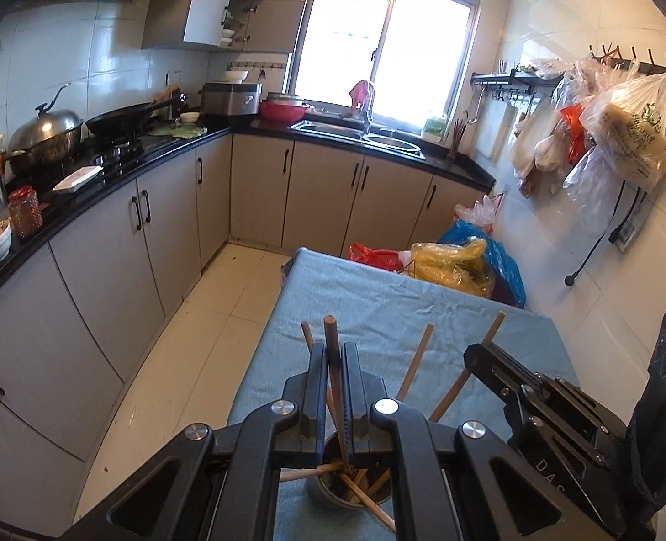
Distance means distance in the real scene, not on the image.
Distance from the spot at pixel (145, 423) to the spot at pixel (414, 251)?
My estimate is 1.203 meters.
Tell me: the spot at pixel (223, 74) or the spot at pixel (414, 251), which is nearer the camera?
The spot at pixel (414, 251) is closest.
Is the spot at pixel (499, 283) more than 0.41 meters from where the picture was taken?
yes
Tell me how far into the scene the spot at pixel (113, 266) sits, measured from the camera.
It's roughly 0.718 meters from the lens.
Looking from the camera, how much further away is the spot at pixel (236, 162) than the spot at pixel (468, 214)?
It's 0.224 meters farther away.
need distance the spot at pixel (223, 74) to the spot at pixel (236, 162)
Around 0.868 meters.
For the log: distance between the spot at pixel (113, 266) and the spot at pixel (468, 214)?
That's roughly 1.471 meters.
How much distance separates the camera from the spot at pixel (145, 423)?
The spot at pixel (145, 423) sits about 0.780 meters away.
